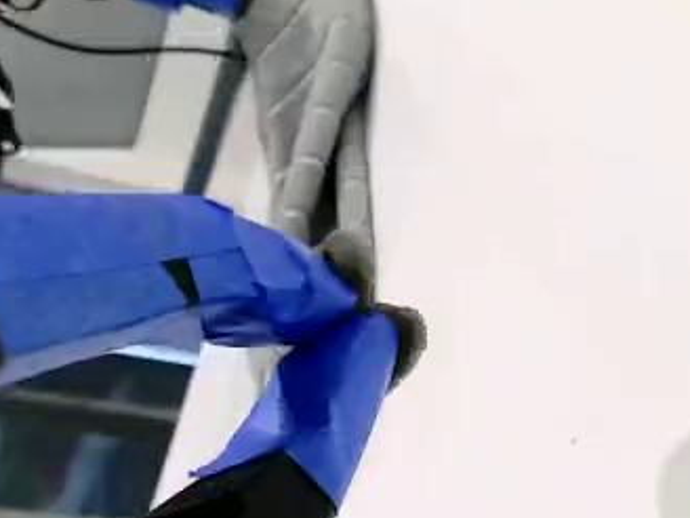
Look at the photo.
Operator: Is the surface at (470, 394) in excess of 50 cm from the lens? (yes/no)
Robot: No
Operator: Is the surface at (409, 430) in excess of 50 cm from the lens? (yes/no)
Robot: No
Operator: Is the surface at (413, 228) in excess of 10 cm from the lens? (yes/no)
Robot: Yes
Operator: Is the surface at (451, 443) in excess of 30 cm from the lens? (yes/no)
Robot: No
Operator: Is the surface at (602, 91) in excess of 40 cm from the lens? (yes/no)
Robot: No
